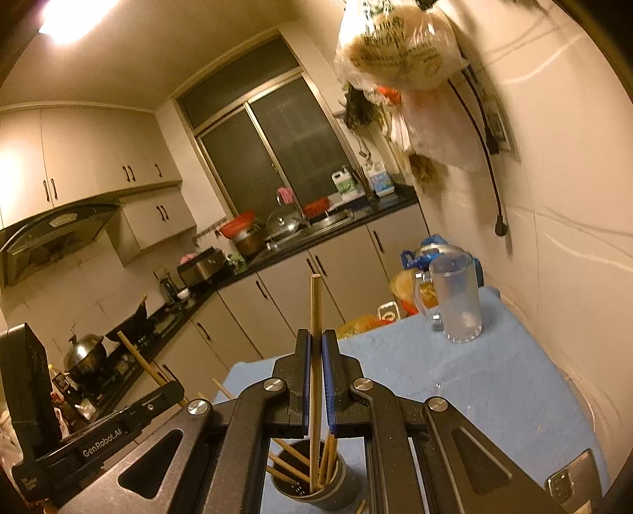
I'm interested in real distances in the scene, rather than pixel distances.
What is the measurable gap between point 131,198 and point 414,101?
1.77 metres

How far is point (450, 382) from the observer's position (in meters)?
0.31

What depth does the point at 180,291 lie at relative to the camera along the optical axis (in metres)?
1.71

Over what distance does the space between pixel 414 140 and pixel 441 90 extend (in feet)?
0.49

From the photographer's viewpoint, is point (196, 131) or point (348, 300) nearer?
point (348, 300)

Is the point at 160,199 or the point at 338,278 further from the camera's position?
the point at 160,199

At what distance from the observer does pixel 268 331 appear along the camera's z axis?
1.69 m

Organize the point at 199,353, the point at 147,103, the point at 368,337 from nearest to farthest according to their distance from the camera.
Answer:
1. the point at 368,337
2. the point at 199,353
3. the point at 147,103

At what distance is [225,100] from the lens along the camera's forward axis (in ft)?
5.35

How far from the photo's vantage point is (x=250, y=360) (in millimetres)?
1659

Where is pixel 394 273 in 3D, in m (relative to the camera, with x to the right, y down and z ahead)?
(0.503, 0.001, 1.413)

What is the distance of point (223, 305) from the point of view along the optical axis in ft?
5.31

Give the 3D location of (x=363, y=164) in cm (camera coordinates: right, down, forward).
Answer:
(37.5, -77.8, 159.8)

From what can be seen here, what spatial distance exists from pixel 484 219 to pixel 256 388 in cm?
74.5

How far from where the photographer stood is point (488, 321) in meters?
0.37

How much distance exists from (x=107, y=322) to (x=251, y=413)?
1717 millimetres

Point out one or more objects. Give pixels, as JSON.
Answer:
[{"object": "holder", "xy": [316, 496]}, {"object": "clear glass mug", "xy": [456, 300]}, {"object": "phone", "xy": [573, 480]}]

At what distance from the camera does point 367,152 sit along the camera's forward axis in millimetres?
1566
